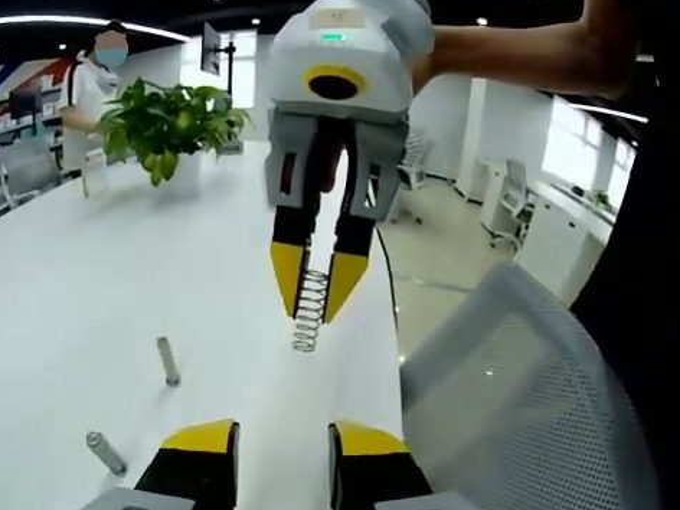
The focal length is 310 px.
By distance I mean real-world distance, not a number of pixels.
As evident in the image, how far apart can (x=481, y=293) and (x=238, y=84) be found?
5.840 metres

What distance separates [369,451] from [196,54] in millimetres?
6416

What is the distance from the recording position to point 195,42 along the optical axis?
14.250 feet

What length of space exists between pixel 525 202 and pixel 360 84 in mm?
3038

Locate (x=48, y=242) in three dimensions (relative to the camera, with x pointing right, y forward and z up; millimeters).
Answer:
(-620, 431, 47)

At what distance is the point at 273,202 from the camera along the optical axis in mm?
175

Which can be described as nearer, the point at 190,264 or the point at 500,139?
the point at 190,264

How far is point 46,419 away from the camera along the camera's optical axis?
153 mm

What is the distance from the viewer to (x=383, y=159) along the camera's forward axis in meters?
0.172

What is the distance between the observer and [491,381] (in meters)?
0.247

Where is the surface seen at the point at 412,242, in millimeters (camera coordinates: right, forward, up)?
(651, 2667, 115)

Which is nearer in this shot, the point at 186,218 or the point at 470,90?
the point at 186,218

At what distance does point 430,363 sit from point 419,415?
6.0 cm

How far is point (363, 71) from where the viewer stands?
11.5cm

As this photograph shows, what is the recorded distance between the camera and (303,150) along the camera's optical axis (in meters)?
0.172

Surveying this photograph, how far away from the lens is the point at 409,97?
14.1 cm

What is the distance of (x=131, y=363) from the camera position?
251 millimetres

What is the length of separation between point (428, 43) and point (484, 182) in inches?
187.10

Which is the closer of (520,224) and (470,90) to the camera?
(520,224)

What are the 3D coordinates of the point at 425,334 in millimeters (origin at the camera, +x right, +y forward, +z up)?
(476, 1574, -421)

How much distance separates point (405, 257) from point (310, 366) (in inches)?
85.04

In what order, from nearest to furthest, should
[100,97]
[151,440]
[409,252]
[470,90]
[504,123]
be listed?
[151,440] → [100,97] → [409,252] → [504,123] → [470,90]

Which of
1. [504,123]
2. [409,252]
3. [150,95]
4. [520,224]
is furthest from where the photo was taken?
[504,123]
